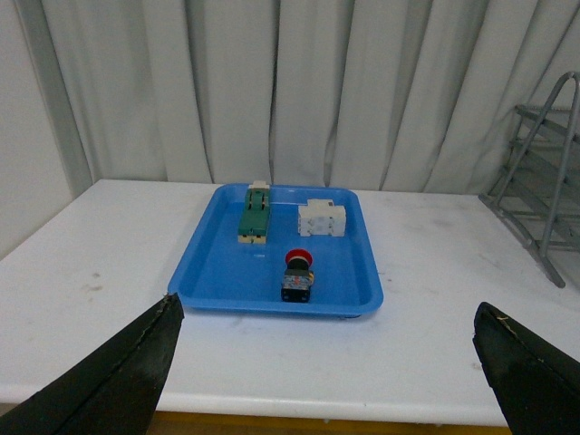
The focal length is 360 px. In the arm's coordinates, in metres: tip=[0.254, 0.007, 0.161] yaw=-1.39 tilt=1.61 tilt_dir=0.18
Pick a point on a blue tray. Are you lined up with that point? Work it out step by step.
Blue tray: pixel (218, 276)
Spot straight below the gripper: below the picture
Offset right in the picture ≈ -0.098 m
Offset up in the picture ≈ 0.335 m
Picture right, in the arm's axes = (cos(yaw), sin(yaw)) = (cos(-1.39), sin(-1.39)) = (0.180, -0.984)
Picture up, in the arm's axes = (-sin(yaw), cos(yaw)) = (0.984, 0.180)
Move = offset right × picture right + offset up × picture up = -0.098 × (0.180, -0.984) + 0.335 × (0.984, 0.180) = (0.312, 0.157) m
Goal = tip + move = (0.254, 0.007) + (0.312, 0.157) = (0.566, 0.164) m
Length of the move = √(0.312² + 0.157²) = 0.349 m
Lined up (within 0.02 m)? 0.349 ≥ 0.02, so no
